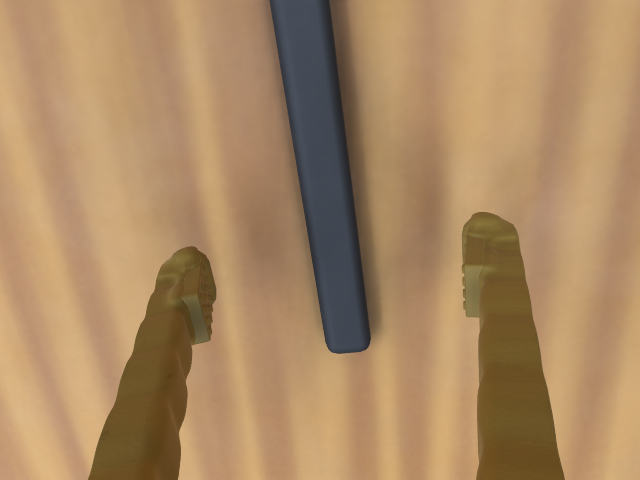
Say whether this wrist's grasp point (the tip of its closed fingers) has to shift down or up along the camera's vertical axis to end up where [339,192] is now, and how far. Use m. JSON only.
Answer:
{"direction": "up", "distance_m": 0.027}

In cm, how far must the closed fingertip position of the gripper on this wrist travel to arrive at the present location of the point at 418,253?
4.8

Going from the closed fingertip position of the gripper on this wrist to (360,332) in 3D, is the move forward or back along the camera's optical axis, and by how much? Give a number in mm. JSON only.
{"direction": "forward", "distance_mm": 28}

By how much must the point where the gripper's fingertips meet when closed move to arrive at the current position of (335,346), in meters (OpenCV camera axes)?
(0.002, 0.043, 0.032)

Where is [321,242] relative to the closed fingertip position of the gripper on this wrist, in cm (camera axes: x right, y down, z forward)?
(-0.5, -0.6, 1.4)

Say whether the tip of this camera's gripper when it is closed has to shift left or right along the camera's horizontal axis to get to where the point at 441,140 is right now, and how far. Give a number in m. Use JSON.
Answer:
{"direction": "right", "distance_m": 0.045}

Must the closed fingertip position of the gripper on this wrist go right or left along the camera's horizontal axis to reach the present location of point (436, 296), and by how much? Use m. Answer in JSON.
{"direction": "right", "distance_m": 0.050}

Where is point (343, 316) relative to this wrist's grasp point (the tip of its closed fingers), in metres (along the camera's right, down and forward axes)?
(0.005, 0.028, 0.026)

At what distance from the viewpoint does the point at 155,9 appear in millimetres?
172

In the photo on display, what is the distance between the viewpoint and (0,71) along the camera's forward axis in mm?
184

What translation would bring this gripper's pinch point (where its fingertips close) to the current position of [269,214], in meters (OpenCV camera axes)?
(-0.029, -0.019, 0.026)

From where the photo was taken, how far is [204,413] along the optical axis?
24.1 centimetres

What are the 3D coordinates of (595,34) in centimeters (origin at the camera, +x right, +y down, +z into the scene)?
(10.5, -7.8, 16.6)

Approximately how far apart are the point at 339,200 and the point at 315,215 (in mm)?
12

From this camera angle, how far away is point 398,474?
0.813 feet

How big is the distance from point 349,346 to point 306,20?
0.454ft

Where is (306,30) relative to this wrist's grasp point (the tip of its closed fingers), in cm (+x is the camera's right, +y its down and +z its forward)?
(-1.1, -8.3, -1.4)

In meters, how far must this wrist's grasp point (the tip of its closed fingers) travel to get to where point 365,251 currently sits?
0.033

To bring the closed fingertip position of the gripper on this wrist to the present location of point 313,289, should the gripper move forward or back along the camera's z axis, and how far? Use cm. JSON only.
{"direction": "forward", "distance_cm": 3.7}
